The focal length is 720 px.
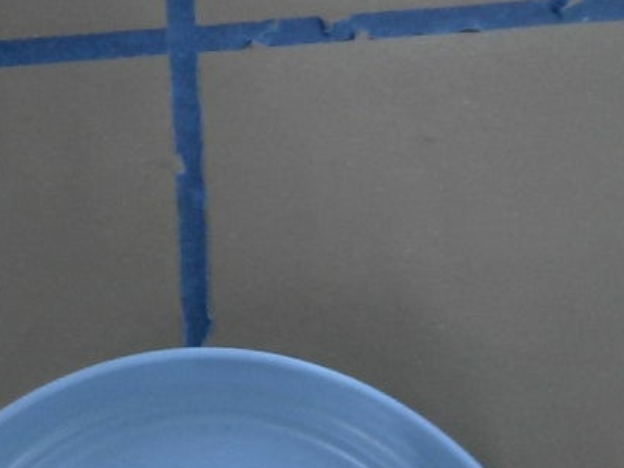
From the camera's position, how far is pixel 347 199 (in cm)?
23.5

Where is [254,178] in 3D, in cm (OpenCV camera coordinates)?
(-1.9, -1.8, 23.5)

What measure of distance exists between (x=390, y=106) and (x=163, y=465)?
0.136 metres

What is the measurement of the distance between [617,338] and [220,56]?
15.7 centimetres

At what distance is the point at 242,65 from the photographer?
0.796 ft

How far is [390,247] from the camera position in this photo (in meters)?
0.233

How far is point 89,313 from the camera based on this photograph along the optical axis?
226mm

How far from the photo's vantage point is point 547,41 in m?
0.247

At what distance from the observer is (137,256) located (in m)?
0.229

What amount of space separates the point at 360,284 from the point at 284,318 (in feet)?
0.087

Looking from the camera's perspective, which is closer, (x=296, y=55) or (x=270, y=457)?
(x=270, y=457)

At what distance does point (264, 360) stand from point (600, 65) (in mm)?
150

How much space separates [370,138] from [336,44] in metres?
0.036

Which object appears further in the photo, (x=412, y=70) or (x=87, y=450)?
(x=412, y=70)

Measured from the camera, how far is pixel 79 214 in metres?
0.231

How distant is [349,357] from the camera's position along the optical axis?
8.89 inches

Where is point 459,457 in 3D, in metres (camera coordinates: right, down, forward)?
(0.040, 0.062, 0.202)

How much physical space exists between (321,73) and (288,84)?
0.012 m

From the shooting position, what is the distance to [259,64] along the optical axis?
243mm

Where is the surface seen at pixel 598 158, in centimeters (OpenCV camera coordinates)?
(9.3, -2.5, 24.0)

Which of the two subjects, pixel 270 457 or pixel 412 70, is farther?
pixel 412 70
